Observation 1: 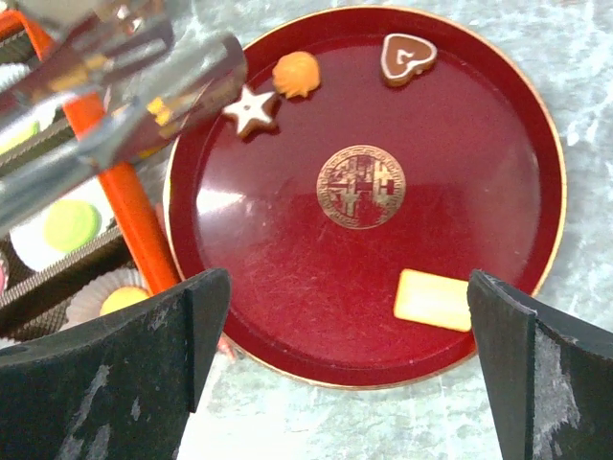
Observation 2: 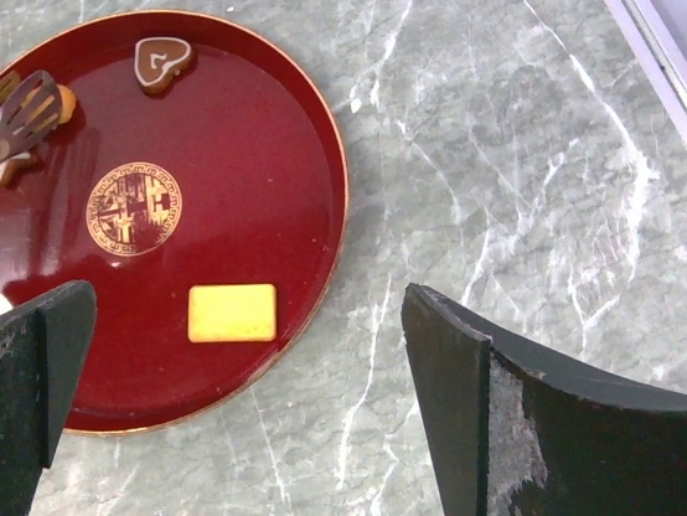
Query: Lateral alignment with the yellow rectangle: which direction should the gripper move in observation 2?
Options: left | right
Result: left
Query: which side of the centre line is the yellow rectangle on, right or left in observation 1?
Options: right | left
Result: right
